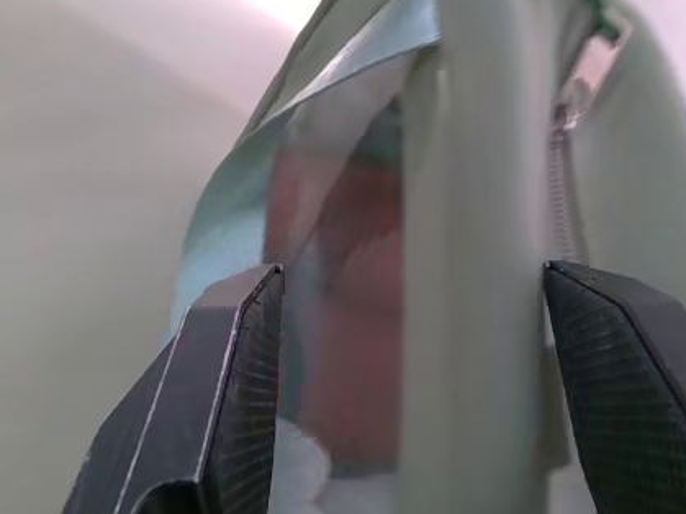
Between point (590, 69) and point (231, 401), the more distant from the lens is point (590, 69).
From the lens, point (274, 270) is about 98 millimetres away.
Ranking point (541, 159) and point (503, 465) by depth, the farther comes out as point (541, 159).
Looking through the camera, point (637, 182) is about 133 millimetres away.
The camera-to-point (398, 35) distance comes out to 123 millimetres.
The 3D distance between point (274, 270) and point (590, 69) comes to 90 millimetres.
